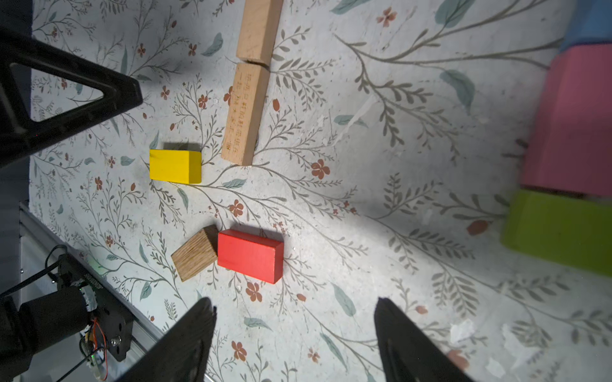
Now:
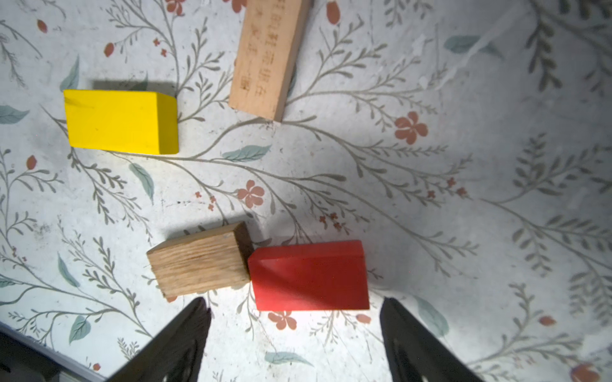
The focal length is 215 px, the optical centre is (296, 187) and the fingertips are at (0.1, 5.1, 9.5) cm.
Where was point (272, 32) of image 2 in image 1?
[240, 120]
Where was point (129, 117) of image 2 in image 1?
[176, 164]
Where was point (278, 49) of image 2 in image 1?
[243, 128]
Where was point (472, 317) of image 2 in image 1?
[370, 302]
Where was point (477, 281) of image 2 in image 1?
[370, 275]
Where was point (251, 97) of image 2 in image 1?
[231, 153]
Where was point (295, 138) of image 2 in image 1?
[259, 174]
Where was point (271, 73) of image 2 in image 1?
[240, 140]
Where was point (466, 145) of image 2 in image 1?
[352, 180]
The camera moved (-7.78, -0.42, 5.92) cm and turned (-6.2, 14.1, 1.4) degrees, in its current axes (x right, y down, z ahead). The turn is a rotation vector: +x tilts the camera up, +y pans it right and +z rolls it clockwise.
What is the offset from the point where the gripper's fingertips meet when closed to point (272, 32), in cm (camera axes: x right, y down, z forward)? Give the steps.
Same point in image 1: (240, 120)
Lens distortion: small
With the camera's turn undone = (240, 120) rotated by (6.2, -14.1, -1.4) degrees = (172, 87)
Disparity in x = 172 − 272 = -100 px
Pixels from centre = 172 − 296 = -124 px
Depth = (focal length × move right − pixels from centre × move ahead) ÷ disparity = (215 × (-7.78) − (-124) × 5.92) ÷ (-100) = (-1672.7 − (-734.08)) ÷ (-100) = -938.62 ÷ (-100) = 9.4 cm
Right of the camera ≈ -1.1 cm
Down from the camera ≈ -6.3 cm
Offset = (right, down, depth) − fingertips = (-1.1, -6.3, 9.4) − (0.1, 5.1, 9.5) = (-1.2, -11.4, -0.1) cm
Would the fingertips close on that exact spot? no
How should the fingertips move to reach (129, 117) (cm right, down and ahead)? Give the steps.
Same point in image 1: (176, 164)
Lens distortion: small
With the camera's turn undone = (176, 164) rotated by (6.2, -14.1, -1.4) degrees = (89, 137)
Disparity in x = 89 − 129 = -40 px
Pixels from centre = 89 − 296 = -207 px
Depth = (focal length × move right − pixels from centre × move ahead) ÷ disparity = (215 × (-7.78) − (-207) × 5.92) ÷ (-40) = (-1672.7 − (-1225.44)) ÷ (-40) = -447.26 ÷ (-40) = 11.2 cm
Right of the camera ≈ -8.7 cm
Down from the camera ≈ -3.4 cm
Offset = (right, down, depth) − fingertips = (-8.7, -3.4, 11.2) − (0.1, 5.1, 9.5) = (-8.8, -8.5, 1.7) cm
Would the fingertips close on that exact spot? no
